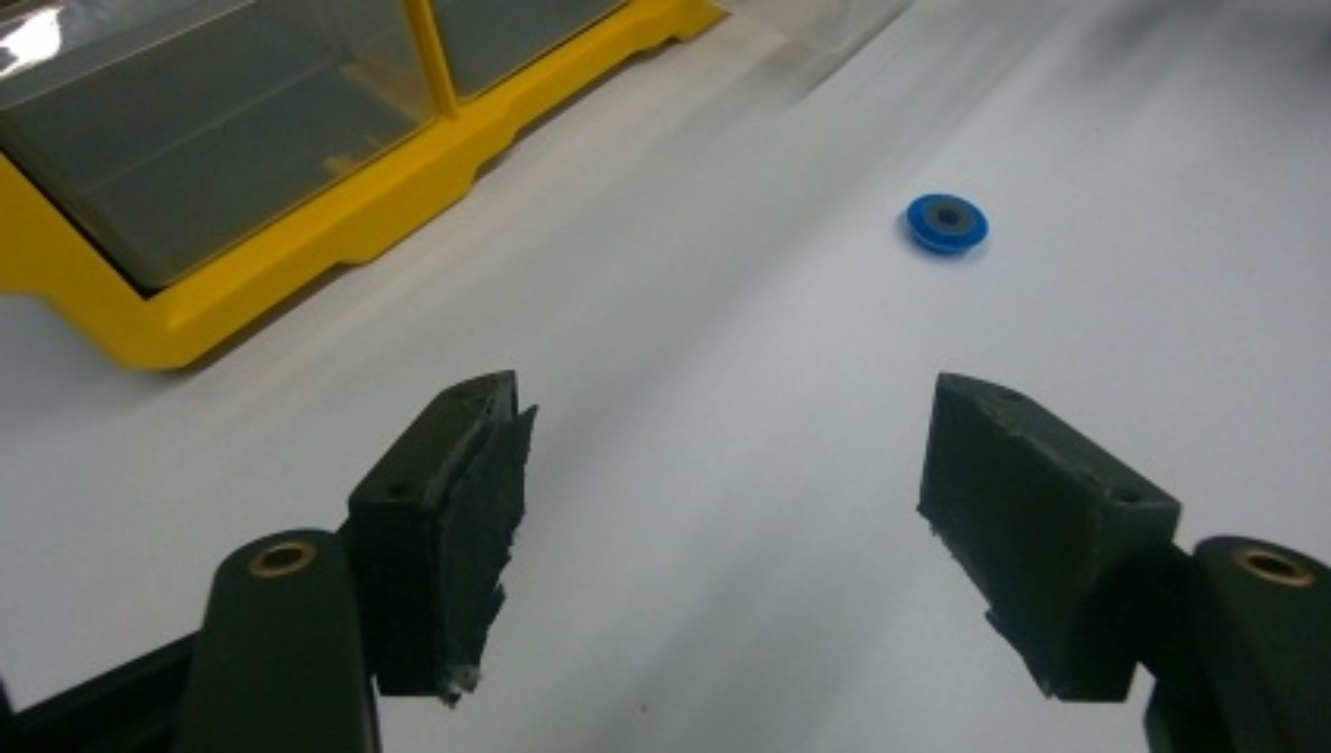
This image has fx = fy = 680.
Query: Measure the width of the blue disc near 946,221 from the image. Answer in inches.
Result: Best guess: 1.1in.
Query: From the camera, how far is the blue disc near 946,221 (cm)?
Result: Maybe 25.4cm.
